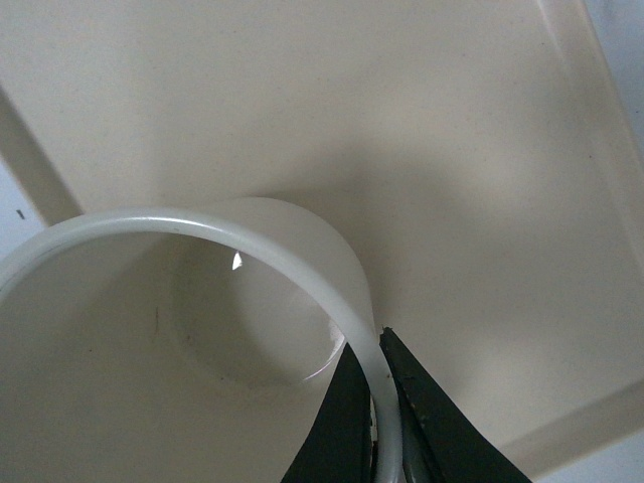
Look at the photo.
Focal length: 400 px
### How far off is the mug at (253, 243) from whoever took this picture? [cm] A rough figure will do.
roughly 7 cm

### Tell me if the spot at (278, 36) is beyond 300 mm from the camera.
no

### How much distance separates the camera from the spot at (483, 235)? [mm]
roughly 169 mm

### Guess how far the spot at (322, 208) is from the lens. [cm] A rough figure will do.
roughly 16 cm

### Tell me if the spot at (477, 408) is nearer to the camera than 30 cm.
yes

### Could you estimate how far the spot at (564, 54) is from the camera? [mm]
roughly 159 mm

